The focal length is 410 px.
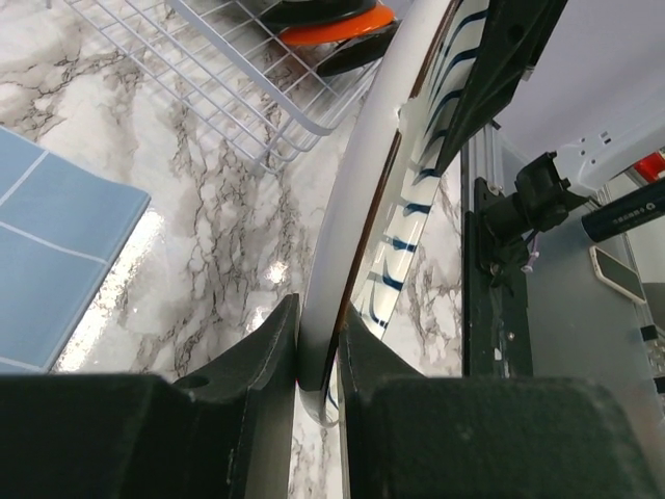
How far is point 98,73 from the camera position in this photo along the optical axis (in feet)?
1.220

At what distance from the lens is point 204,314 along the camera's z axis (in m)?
0.334

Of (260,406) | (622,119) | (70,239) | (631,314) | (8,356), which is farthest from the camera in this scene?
(631,314)

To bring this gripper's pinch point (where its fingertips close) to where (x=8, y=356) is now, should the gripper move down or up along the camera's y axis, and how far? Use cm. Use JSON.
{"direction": "down", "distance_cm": 4.4}

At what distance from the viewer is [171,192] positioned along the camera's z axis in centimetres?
36.4

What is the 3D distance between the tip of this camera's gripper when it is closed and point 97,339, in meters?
0.213

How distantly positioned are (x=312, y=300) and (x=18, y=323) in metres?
0.248

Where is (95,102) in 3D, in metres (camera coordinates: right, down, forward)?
(-0.214, -0.135, 0.358)

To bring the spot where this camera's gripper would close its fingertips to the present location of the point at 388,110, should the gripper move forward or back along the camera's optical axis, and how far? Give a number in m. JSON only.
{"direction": "back", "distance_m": 0.047}

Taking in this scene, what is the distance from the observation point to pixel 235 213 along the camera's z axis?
39.4 cm

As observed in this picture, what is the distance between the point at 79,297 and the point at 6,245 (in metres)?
0.059

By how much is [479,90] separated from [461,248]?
39.4 cm

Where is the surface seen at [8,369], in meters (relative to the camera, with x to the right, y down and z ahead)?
(-0.199, 0.070, 0.245)

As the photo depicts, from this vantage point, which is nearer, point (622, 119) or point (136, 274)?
point (136, 274)

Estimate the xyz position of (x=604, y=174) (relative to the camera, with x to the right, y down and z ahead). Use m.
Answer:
(0.333, -0.099, 0.499)

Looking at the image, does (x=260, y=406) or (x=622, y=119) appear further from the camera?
(x=622, y=119)

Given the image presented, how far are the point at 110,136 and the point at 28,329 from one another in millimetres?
178

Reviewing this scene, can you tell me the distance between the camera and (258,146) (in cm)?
44.9

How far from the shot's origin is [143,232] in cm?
33.5

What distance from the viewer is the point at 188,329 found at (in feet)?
1.057

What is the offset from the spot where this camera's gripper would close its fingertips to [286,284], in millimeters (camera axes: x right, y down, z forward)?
(-41, 10, 244)

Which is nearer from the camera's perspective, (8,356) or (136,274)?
(8,356)

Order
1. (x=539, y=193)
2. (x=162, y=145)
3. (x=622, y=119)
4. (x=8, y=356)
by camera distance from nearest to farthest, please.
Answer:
(x=8, y=356) < (x=162, y=145) < (x=622, y=119) < (x=539, y=193)

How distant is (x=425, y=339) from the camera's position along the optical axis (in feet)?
1.542

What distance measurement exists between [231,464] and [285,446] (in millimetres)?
43

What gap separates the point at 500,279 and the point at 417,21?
21.56 inches

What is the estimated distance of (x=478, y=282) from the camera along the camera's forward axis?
0.574m
